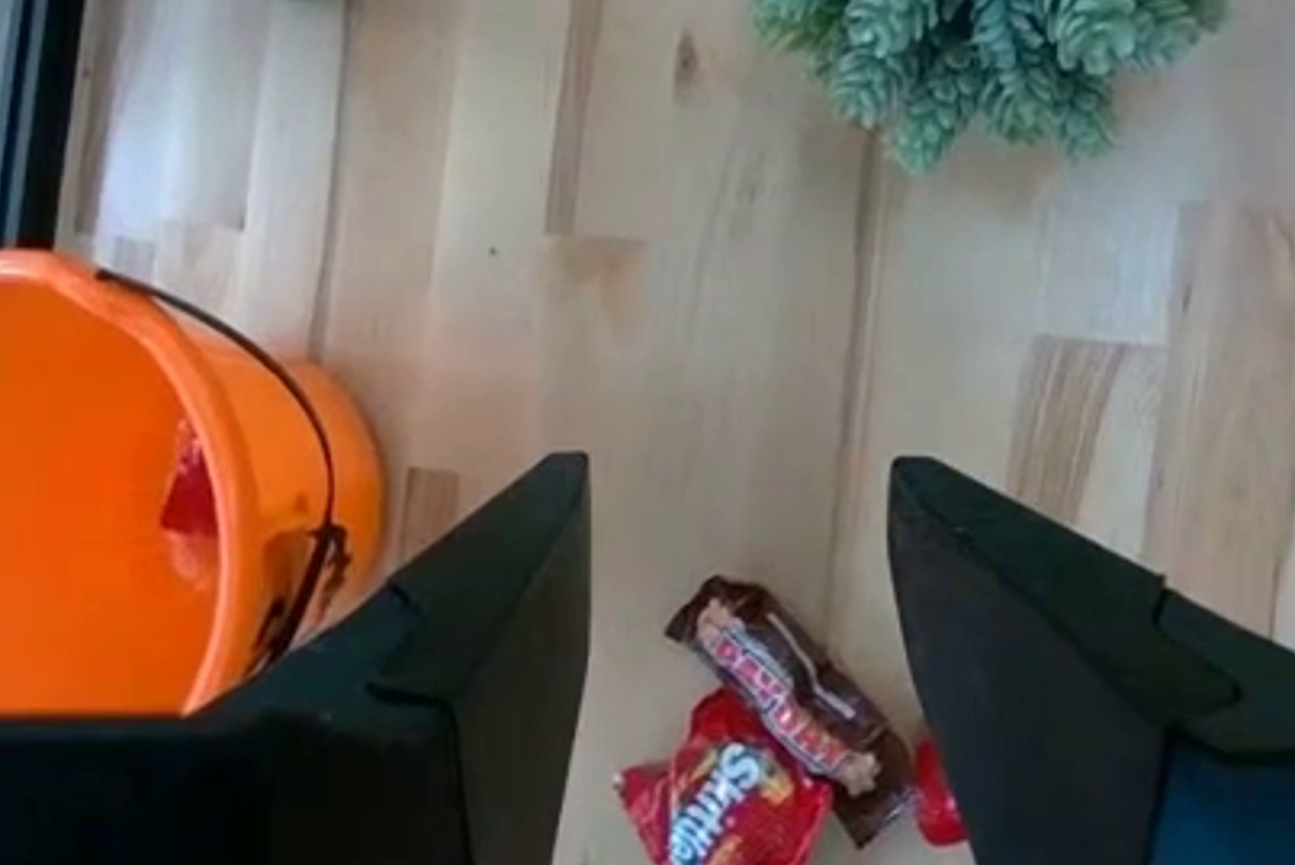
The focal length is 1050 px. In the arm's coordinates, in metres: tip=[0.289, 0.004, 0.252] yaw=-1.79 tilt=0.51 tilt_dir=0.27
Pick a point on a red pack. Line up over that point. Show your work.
Red pack: pixel (711, 792)
Spot straight below the gripper: (873, 445)
Offset right in the image ≈ -0.055 m
Offset up in the image ≈ -0.116 m
Image right, in the arm's axes = (cos(yaw), sin(yaw)) = (cos(-1.79), sin(-1.79)) = (-0.217, -0.976)
Image up, in the arm's axes = (-sin(yaw), cos(yaw)) = (0.976, -0.217)
Move = offset right × image right + offset up × image up = -0.055 × (-0.217, -0.976) + (-0.116) × (0.976, -0.217) = (-0.101, 0.079) m
Goal = tip + move = (0.289, 0.004) + (-0.101, 0.079) = (0.188, 0.083) m
Length of the move = √((-0.101)² + 0.079²) = 0.128 m
Lined up before moving (within 0.02 m)? 0.128 ≥ 0.02, so no
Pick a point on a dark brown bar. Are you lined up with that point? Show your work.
Dark brown bar: pixel (792, 670)
Spot straight below the gripper: (873, 445)
Offset right in the image ≈ -0.028 m
Offset up in the image ≈ -0.074 m
Image right, in the arm's axes = (cos(yaw), sin(yaw)) = (cos(-1.79), sin(-1.79)) = (-0.217, -0.976)
Image up, in the arm's axes = (-sin(yaw), cos(yaw)) = (0.976, -0.217)
Move = offset right × image right + offset up × image up = -0.028 × (-0.217, -0.976) + (-0.074) × (0.976, -0.217) = (-0.066, 0.043) m
Goal = tip + move = (0.289, 0.004) + (-0.066, 0.043) = (0.223, 0.047) m
Length of the move = √((-0.066)² + 0.043²) = 0.079 m
Lined up (within 0.02 m)? 0.079 ≥ 0.02, so no
